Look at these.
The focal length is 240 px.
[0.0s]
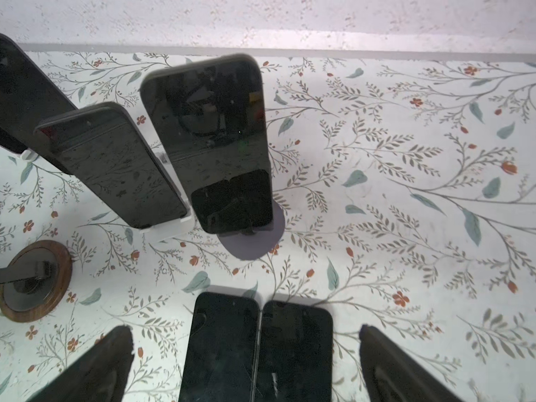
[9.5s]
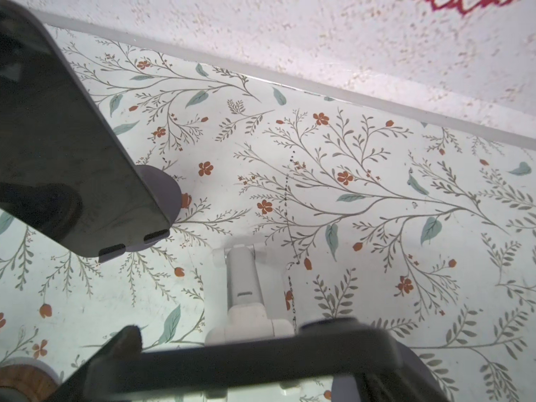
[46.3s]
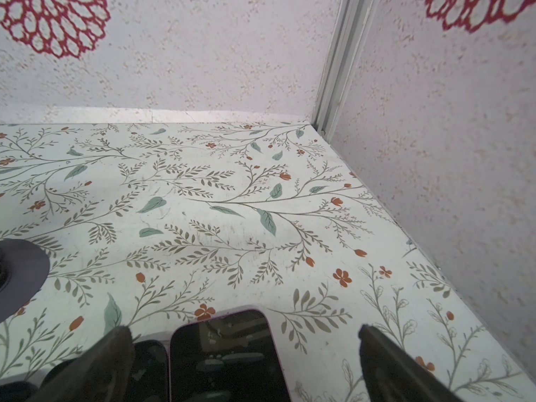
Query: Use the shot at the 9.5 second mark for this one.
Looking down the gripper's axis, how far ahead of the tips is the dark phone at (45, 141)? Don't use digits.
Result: Forty-six millimetres.
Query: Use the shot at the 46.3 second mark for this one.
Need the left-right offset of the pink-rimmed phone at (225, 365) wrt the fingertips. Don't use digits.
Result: Left by twelve millimetres.
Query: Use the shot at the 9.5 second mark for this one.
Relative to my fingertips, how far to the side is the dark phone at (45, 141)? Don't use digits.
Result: Left by eighty-nine millimetres.
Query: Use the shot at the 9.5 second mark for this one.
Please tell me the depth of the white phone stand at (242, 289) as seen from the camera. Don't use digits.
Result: One hundred forty-four millimetres.
